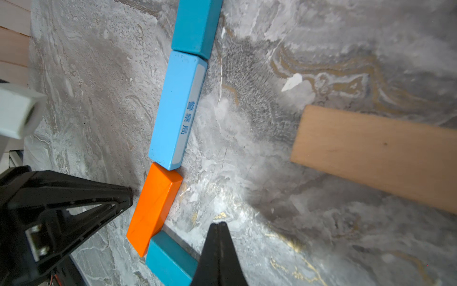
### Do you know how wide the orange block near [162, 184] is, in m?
0.031 m.

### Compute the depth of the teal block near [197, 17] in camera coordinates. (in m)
0.112 m.

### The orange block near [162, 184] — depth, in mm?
137 mm.

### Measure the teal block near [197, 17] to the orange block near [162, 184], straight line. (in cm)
12.3 cm.

